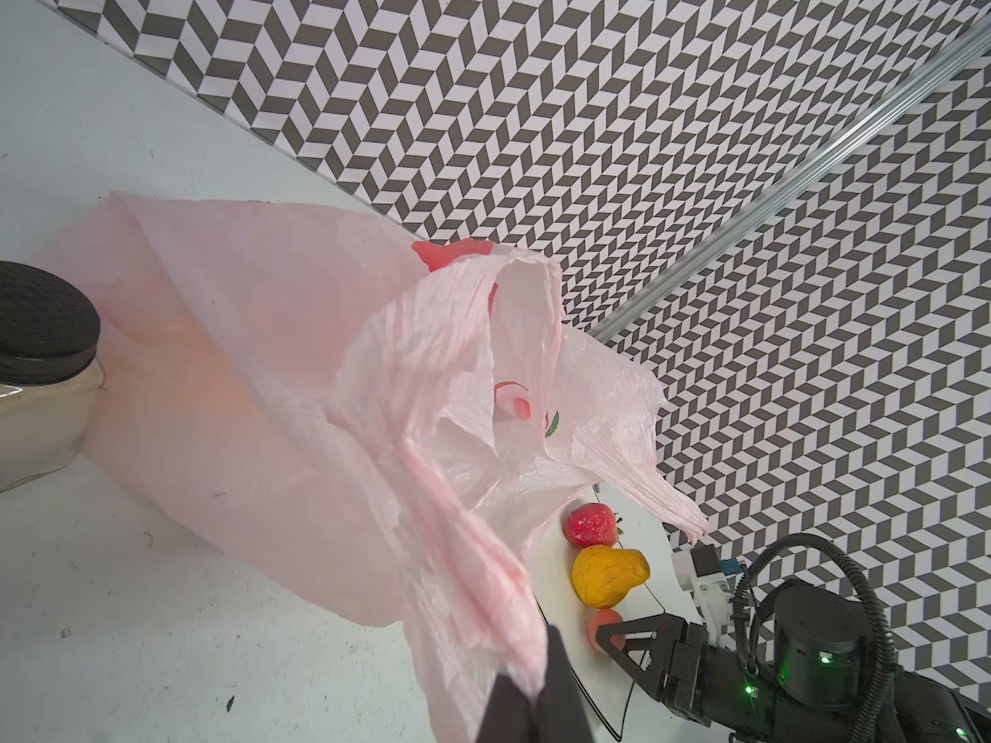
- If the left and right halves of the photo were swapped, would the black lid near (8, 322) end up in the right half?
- Yes
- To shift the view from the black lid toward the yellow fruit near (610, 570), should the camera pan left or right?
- Right
